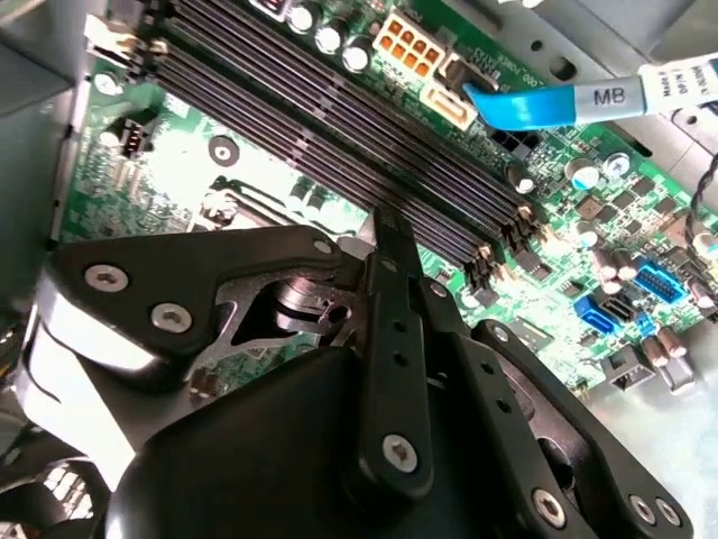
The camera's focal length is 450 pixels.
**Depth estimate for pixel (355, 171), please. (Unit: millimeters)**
About 154 millimeters.

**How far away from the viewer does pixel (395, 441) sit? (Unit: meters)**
About 0.066 meters.

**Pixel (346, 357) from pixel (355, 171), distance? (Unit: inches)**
About 3.3 inches.

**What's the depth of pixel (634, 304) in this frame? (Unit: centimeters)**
About 17.4 centimeters.

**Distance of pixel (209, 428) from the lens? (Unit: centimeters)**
About 6.2 centimeters.

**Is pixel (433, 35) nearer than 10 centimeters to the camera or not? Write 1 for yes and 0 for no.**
0

